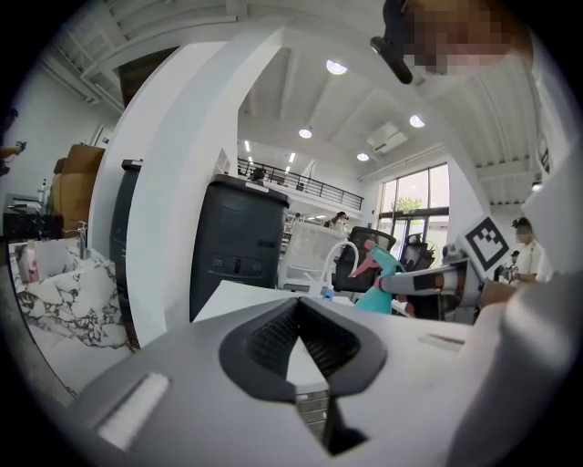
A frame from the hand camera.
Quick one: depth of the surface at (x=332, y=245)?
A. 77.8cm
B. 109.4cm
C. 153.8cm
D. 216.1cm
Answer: B
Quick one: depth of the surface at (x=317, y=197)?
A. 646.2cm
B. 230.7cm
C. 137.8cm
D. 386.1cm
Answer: A
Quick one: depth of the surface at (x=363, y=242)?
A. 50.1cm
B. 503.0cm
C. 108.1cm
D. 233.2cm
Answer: C
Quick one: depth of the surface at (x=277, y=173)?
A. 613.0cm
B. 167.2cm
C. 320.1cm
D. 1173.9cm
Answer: A
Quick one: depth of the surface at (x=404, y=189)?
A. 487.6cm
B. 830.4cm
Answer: A
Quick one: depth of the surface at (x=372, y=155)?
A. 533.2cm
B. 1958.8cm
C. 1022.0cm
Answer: A
